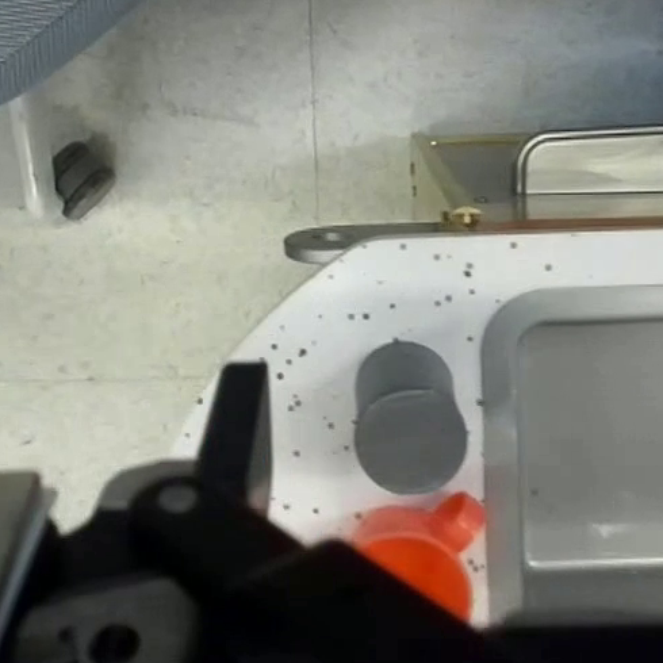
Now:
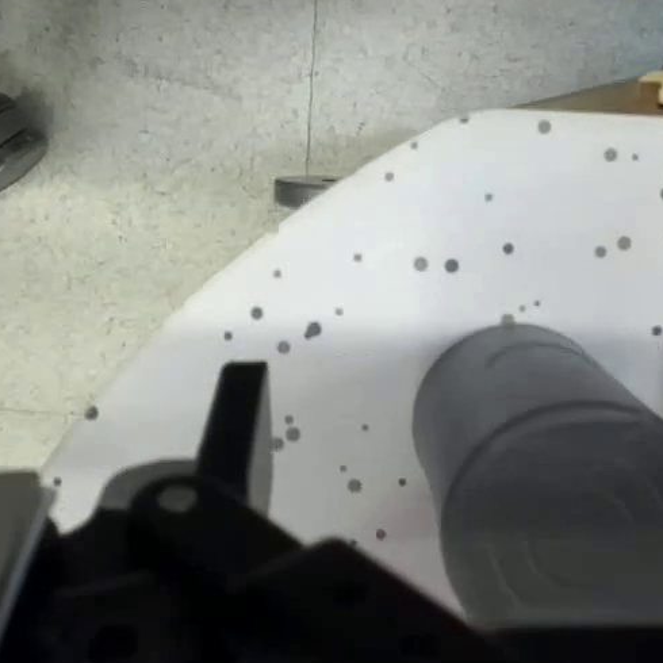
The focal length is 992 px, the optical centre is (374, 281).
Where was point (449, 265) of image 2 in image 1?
[365, 316]
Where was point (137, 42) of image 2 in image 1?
[175, 89]
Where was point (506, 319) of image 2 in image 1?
[395, 339]
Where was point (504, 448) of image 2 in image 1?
[373, 408]
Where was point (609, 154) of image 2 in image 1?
[436, 256]
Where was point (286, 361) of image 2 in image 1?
[290, 368]
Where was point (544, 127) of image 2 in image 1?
[403, 246]
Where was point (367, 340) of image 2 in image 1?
[330, 354]
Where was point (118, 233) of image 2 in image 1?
[175, 238]
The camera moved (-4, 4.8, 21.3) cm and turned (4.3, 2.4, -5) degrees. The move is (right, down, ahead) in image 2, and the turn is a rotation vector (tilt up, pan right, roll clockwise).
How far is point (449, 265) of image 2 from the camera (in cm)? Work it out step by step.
Match in image 1: (365, 316)
Lens distortion: small
With the camera's turn undone = (365, 316) rotated by (-4.3, -2.4, 5) degrees = (317, 388)
Shift in x = 317 − 449 = -132 px
Pixels from centre = 317 − 374 = -57 px
Depth = (focal length × move right − pixels from centre × move ahead) ÷ shift = (992 × (-4) − (-57) × 21.3) ÷ (-132) = (-3968 − (-1214.1)) ÷ (-132) = -2753.9 ÷ (-132) = 20.9 cm
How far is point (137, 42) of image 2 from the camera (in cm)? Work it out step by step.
Match in image 1: (175, 89)
Lens distortion: small
With the camera's turn undone = (175, 89) rotated by (-4.3, -2.4, 5) degrees = (148, 146)
Shift in y = 146 − 42 = 104 px
Pixels from centre = 146 − 281 = -135 px
Depth = (focal length × move down − pixels from centre × move ahead) ÷ shift = (992 × 4.8 − (-135) × 21.3) ÷ 104 = (4761.6 − (-2875.5)) ÷ 104 = 7637.1 ÷ 104 = 73.4 cm
